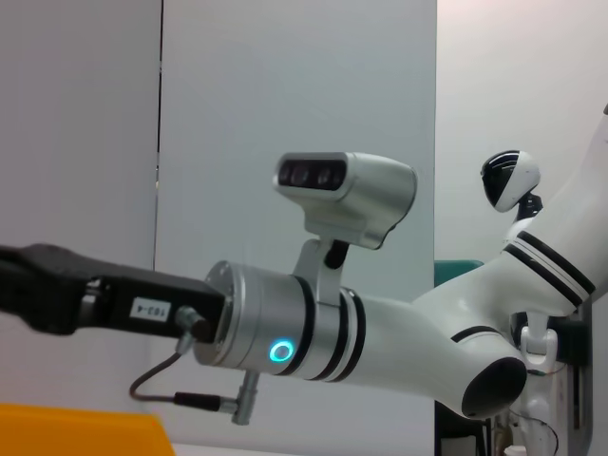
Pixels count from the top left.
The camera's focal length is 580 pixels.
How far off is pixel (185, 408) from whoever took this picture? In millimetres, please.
Close to 814mm.
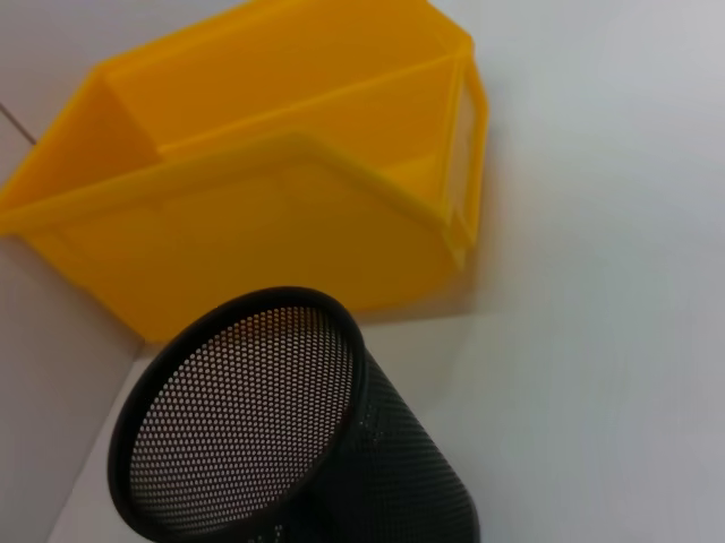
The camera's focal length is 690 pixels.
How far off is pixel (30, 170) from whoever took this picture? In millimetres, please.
Close to 351mm.
